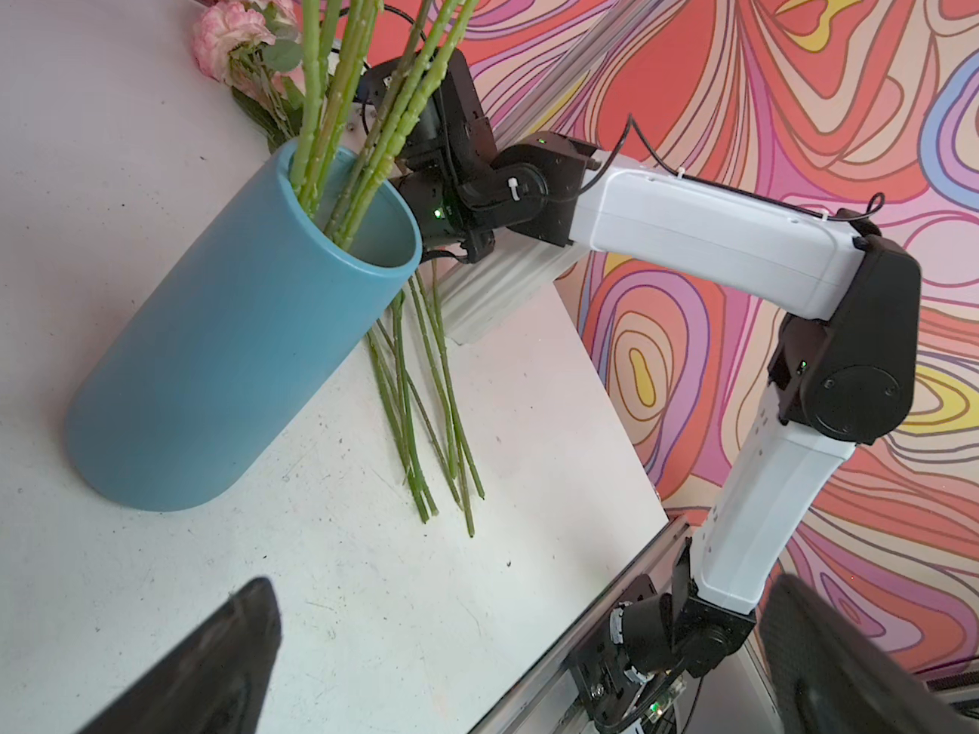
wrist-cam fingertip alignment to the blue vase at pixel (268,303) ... 10 cm left, then 0 cm up
